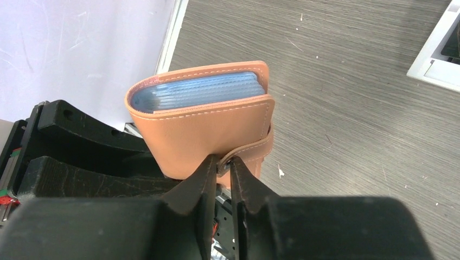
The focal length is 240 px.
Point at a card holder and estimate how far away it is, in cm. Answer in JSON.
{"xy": [200, 108], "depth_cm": 11.5}
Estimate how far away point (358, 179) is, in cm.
32.5
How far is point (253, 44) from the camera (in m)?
0.399
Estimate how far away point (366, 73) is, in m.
0.311
